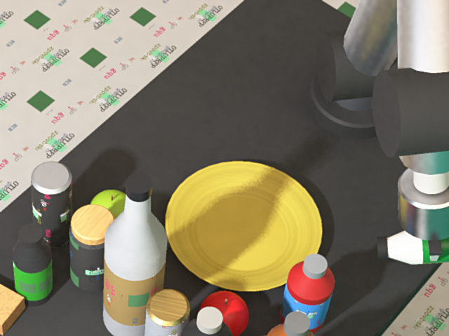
**Where along the depth axis is the bottle near (132, 260), counting from the camera (metres)?**
1.58m

**Need the camera-distance difference: the surface at (330, 108) minus the jar near (88, 246). Measure in metres.**
0.27m

**Distance of the surface at (211, 267) from the lens (metres)?**
1.80m

